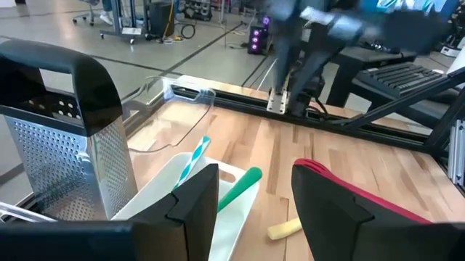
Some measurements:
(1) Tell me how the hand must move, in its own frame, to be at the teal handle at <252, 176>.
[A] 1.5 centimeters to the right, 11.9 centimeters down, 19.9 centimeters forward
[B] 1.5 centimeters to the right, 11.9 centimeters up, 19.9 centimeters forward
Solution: A
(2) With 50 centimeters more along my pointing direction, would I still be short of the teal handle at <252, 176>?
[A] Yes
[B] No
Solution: B
